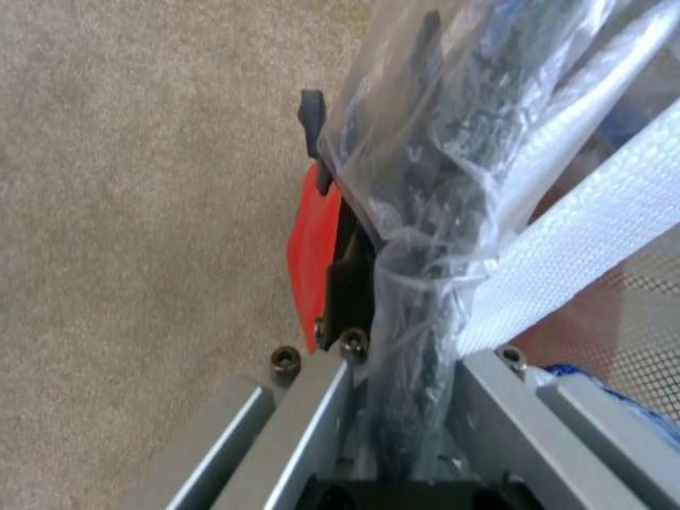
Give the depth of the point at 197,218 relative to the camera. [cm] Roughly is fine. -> 39 centimeters
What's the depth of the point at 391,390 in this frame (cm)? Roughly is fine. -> 9 centimeters
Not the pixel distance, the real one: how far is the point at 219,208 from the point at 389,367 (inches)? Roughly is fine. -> 14 inches
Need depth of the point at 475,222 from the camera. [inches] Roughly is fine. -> 3 inches
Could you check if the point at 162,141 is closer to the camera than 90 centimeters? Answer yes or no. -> yes
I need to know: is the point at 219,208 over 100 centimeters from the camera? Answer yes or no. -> no
